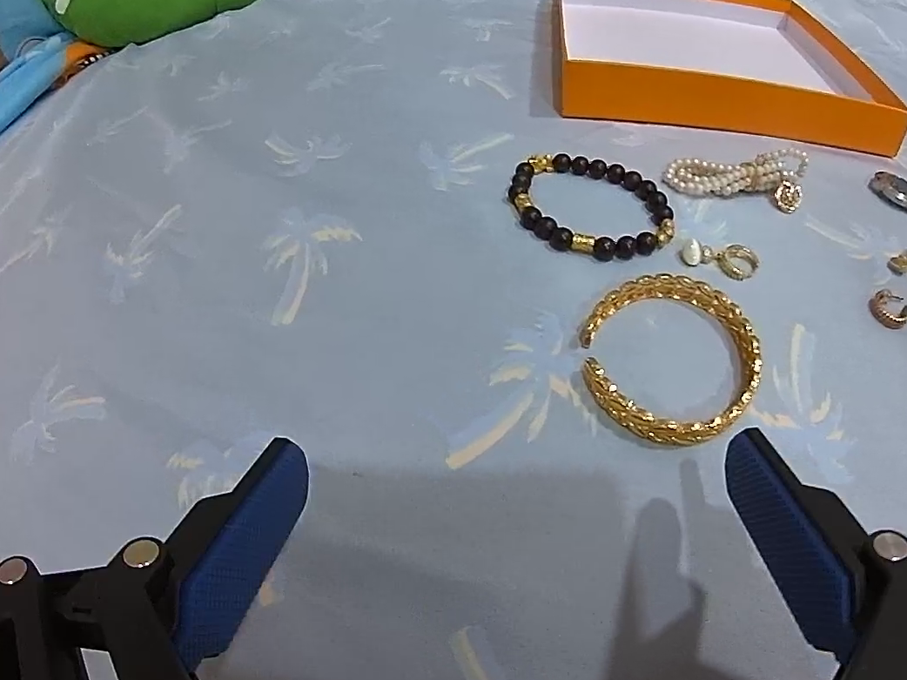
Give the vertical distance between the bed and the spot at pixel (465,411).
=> about 0.000 m
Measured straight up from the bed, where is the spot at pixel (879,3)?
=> about 0.039 m
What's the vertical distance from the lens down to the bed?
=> about 0.133 m
